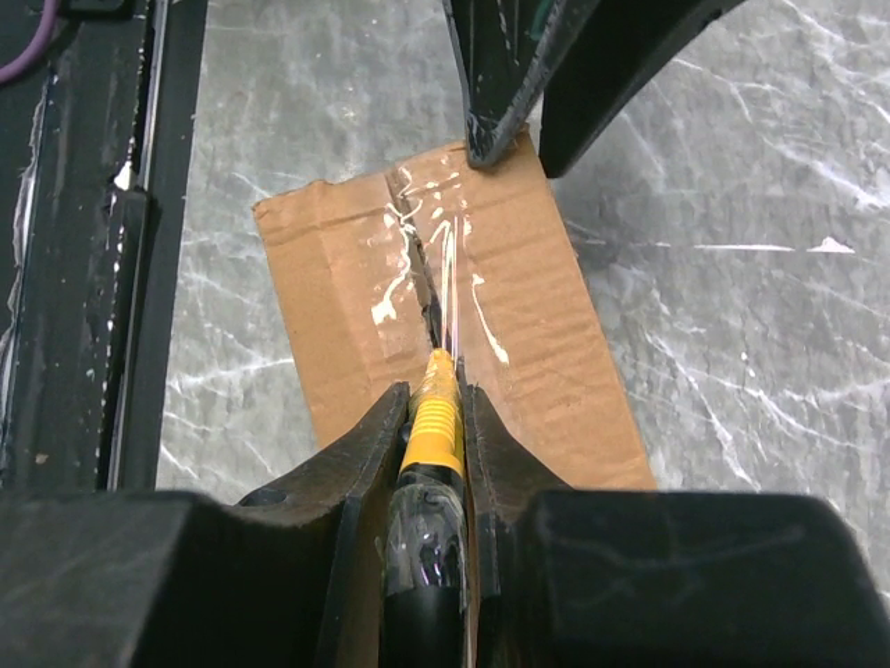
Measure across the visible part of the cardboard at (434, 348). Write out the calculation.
Real size ≈ 11.0 cm
Edge pixels: (302, 385), (591, 305)
Size in the image = √((591 - 302)² + (385 - 305)²) = 300 px
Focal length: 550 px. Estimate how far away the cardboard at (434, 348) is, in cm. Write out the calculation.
Distance from the camera = focal length × real size / size in the image = 550 × 11.0 / 300 = 20.2 cm
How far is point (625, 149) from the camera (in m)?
0.353
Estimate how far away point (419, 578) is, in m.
0.079
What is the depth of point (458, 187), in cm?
20.6
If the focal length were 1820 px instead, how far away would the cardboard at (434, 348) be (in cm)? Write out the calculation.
Distance from the camera = focal length × real size / size in the image = 1820 × 11.0 / 300 = 66.7 cm
